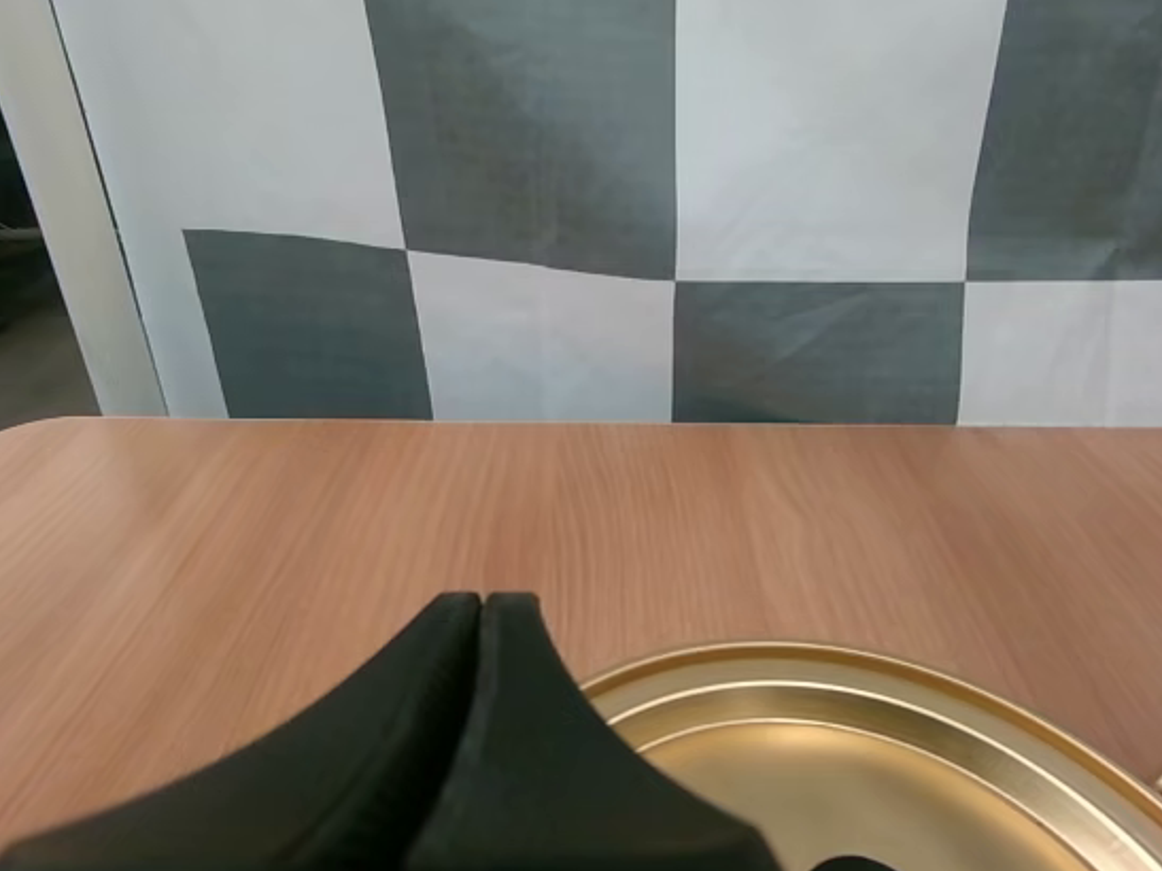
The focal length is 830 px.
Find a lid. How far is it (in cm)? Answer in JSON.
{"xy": [944, 791], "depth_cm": 19.7}
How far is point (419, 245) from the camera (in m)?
0.464
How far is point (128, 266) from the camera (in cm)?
53.0
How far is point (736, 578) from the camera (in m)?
0.343
